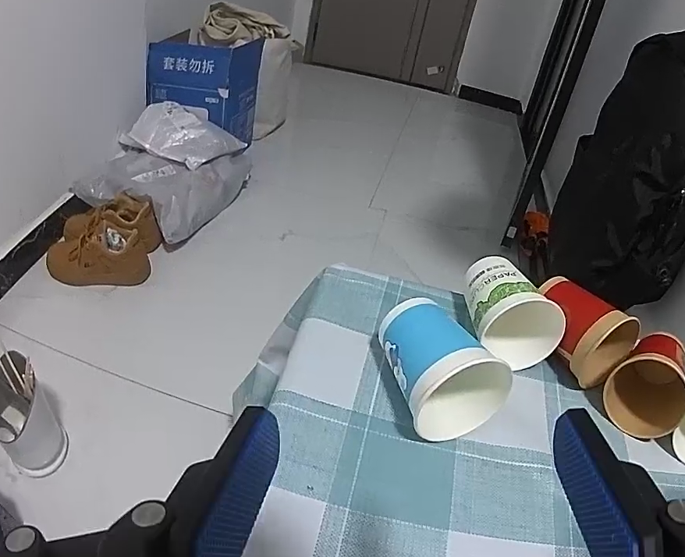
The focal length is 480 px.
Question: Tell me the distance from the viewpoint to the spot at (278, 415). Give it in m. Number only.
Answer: 0.295

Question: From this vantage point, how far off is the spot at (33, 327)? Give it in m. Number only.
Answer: 0.829

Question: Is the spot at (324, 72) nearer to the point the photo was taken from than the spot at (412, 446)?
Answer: Nope

